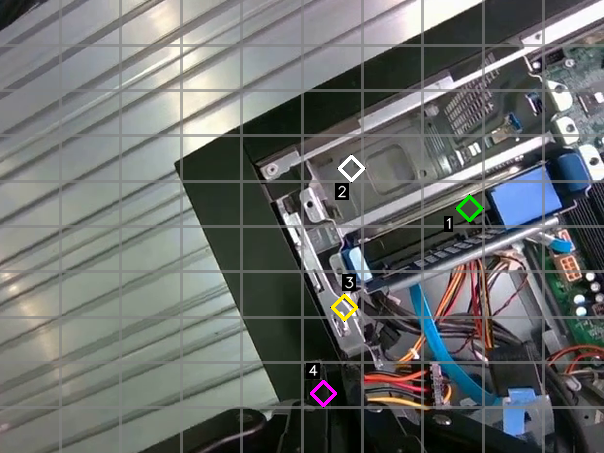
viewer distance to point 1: 19 centimetres
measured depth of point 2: 34 centimetres
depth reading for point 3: 18 centimetres
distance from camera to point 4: 13 centimetres
